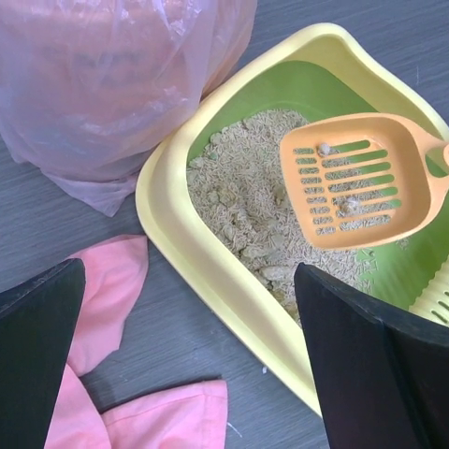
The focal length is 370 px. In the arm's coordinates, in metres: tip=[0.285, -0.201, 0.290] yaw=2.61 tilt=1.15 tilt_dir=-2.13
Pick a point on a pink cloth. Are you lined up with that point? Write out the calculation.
Pink cloth: pixel (184, 416)
Going straight down, the gripper lands at: (172, 304)
Offset right in the image ≈ 0.015 m
Offset up in the image ≈ -0.115 m
Image right, in the arm's axes = (cos(yaw), sin(yaw)) = (cos(2.61), sin(2.61)) = (-0.862, 0.507)
Image up, in the arm's axes = (-sin(yaw), cos(yaw)) = (-0.507, -0.862)
Move = offset right · image right + offset up · image up = 0.015 · (-0.862, 0.507) + (-0.115) · (-0.507, -0.862) = (0.045, 0.107) m
Target = tip + move = (0.285, -0.201) + (0.045, 0.107) = (0.330, -0.094) m
Length of the move = √(0.045² + 0.107²) = 0.116 m
Lined up (within 0.02 m)? 0.116 ≥ 0.02, so no
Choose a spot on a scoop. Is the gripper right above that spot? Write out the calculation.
Scoop: pixel (363, 189)
Going straight down, the gripper lands at: (172, 304)
Offset right in the image ≈ 0.146 m
Offset up in the image ≈ 0.083 m
Image right, in the arm's axes = (cos(yaw), sin(yaw)) = (cos(2.61), sin(2.61)) = (-0.862, 0.507)
Image up, in the arm's axes = (-sin(yaw), cos(yaw)) = (-0.507, -0.862)
Move = offset right · image right + offset up · image up = 0.146 · (-0.862, 0.507) + 0.083 · (-0.507, -0.862) = (-0.168, 0.002) m
Target = tip + move = (0.285, -0.201) + (-0.168, 0.002) = (0.117, -0.199) m
Length of the move = √((-0.168)² + 0.002²) = 0.168 m
Lined up (within 0.02 m)? 0.168 ≥ 0.02, so no
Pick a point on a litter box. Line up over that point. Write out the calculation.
Litter box: pixel (319, 74)
Going straight down, the gripper lands at: (172, 304)
Offset right in the image ≈ 0.147 m
Offset up in the image ≈ 0.235 m
Image right, in the arm's axes = (cos(yaw), sin(yaw)) = (cos(2.61), sin(2.61)) = (-0.862, 0.507)
Image up, in the arm's axes = (-sin(yaw), cos(yaw)) = (-0.507, -0.862)
Move = offset right · image right + offset up · image up = 0.147 · (-0.862, 0.507) + 0.235 · (-0.507, -0.862) = (-0.246, -0.128) m
Target = tip + move = (0.285, -0.201) + (-0.246, -0.128) = (0.039, -0.329) m
Length of the move = √((-0.246)² + (-0.128)²) = 0.277 m
Lined up before moving (within 0.02 m)? 0.277 ≥ 0.02, so no
